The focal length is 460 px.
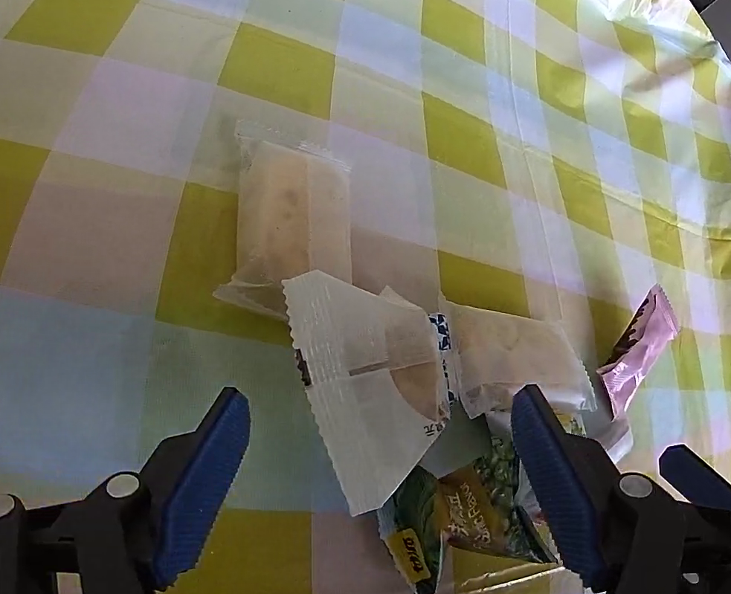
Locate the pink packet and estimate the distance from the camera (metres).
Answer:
(641,350), 0.223 metres

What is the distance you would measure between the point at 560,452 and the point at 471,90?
25.6cm

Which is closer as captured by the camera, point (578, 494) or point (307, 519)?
point (578, 494)

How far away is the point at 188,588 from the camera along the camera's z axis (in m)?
0.109

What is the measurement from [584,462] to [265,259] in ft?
0.349

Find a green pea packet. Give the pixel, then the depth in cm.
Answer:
[470, 501], 13.3 cm

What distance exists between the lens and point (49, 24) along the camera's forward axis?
14.7 cm

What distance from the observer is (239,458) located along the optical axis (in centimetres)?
10.5

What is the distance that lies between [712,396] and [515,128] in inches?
11.18

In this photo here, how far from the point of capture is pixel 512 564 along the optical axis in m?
0.163

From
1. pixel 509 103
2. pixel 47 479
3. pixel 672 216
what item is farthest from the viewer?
pixel 672 216

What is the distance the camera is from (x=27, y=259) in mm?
120

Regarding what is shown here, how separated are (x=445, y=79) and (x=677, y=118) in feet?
0.999

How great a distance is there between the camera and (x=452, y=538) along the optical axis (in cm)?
12.6

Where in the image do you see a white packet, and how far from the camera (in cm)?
(362, 380), 11.7 cm

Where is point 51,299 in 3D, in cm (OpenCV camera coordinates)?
(-10.0, 0.2, 12.1)

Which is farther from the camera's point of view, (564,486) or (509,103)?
(509,103)

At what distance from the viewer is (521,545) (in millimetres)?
124

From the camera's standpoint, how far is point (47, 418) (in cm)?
10.8

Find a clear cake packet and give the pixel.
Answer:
(291, 223)

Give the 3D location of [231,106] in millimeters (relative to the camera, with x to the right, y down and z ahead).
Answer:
(-59, -82, 182)
